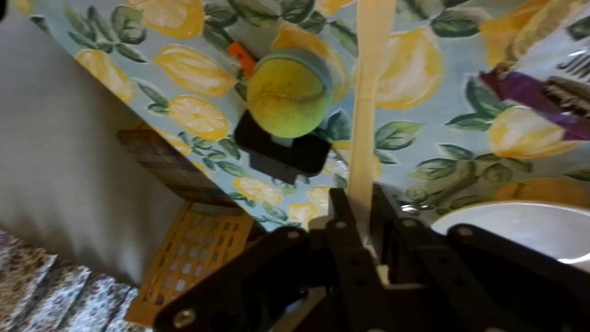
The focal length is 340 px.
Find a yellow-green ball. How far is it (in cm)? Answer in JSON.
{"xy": [289, 102], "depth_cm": 25.0}
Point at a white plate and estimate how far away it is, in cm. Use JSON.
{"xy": [547, 227], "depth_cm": 36.7}
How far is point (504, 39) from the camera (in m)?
0.230
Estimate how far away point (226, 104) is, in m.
0.380
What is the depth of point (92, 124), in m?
1.336
